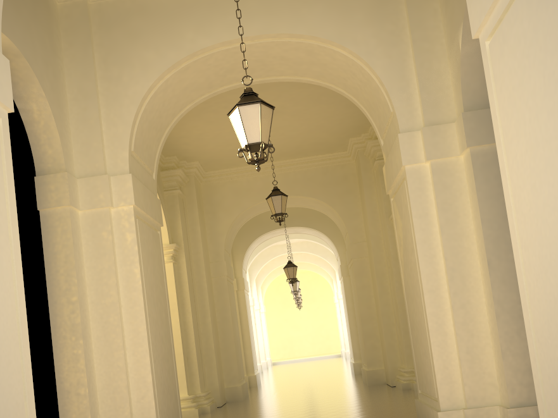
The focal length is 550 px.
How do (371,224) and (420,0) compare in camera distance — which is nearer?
(420,0)

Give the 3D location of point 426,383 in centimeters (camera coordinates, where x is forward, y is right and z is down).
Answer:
(733, 202, 237)

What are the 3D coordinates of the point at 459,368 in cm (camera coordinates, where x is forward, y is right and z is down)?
(675, 225, 198)

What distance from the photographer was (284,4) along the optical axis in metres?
7.97

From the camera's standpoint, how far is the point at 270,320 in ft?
136

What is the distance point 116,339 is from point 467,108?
17.2 ft

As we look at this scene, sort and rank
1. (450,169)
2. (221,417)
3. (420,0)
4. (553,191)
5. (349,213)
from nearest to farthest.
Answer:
(553,191)
(450,169)
(420,0)
(221,417)
(349,213)

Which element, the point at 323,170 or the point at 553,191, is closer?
the point at 553,191

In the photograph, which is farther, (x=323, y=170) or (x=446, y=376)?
(x=323, y=170)

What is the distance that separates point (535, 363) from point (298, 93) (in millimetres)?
9148

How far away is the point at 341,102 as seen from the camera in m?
12.8

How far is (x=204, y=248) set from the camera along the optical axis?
50.0 ft

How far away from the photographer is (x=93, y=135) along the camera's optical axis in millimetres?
7595

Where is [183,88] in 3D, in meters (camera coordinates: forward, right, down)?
(8.53, -1.41, -1.75)

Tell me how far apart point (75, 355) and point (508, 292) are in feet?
17.4

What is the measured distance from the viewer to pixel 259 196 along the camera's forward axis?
16.2m

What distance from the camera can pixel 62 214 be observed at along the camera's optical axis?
7057 mm

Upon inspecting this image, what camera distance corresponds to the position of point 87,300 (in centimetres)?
708

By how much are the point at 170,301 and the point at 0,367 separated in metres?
10.0

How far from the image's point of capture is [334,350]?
40780 millimetres

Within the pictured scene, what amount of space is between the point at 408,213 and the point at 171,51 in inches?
152

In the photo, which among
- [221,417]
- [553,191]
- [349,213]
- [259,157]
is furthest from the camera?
[349,213]

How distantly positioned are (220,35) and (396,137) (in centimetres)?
274
